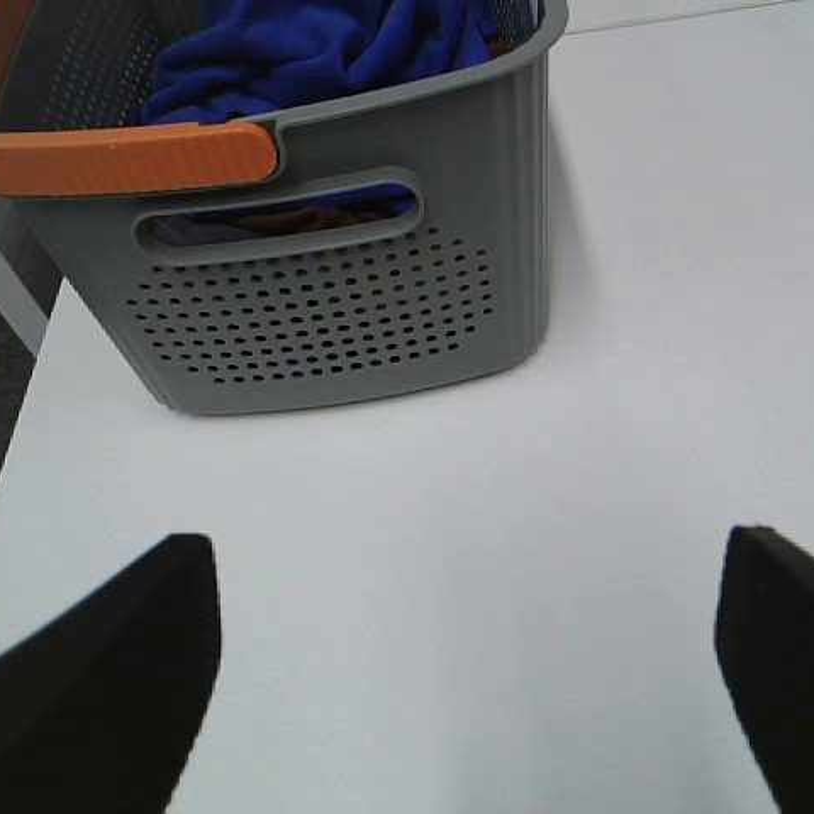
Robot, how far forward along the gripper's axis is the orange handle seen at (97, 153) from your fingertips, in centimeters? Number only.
22.0
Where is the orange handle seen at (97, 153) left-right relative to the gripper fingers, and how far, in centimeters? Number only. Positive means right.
-13.3
